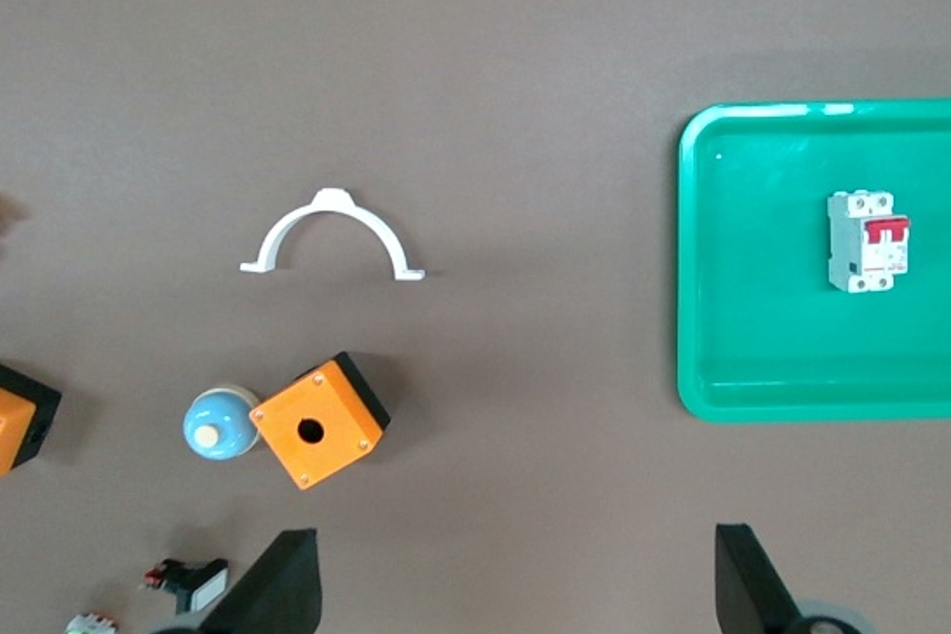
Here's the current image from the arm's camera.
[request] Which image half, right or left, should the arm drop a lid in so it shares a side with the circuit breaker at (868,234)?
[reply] Right.
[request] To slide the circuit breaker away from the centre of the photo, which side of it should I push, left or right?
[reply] Left.
